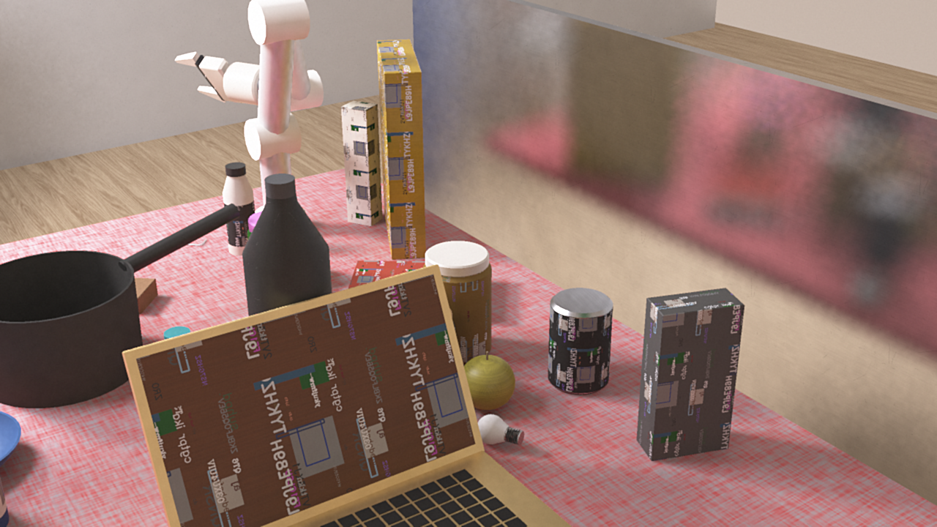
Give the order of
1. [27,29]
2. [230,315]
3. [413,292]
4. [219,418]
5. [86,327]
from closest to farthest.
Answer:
[219,418], [413,292], [86,327], [230,315], [27,29]

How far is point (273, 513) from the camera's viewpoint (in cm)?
103.9

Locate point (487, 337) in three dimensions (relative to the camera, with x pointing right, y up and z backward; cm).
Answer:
(2.3, -9.3, -134.9)

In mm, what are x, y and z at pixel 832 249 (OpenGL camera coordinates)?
(441, 17, -1305)

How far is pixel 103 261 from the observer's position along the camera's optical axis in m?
1.386

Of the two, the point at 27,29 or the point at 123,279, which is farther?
the point at 27,29

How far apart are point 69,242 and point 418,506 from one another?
89.7 cm

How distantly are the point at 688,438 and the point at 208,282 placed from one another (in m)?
0.753

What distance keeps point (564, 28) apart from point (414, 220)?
369 mm

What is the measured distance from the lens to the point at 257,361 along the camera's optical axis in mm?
1041

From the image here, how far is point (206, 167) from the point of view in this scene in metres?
4.345

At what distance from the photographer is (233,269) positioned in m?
1.604

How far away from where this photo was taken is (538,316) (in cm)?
146.3

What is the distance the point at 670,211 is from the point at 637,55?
225mm

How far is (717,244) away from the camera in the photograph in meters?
1.468

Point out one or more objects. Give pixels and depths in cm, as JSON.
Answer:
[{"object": "pot", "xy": [82, 339], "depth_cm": 124.4}, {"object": "jar", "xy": [466, 293], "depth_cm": 130.0}]

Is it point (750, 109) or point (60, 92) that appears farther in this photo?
point (60, 92)

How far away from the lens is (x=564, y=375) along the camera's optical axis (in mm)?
1272
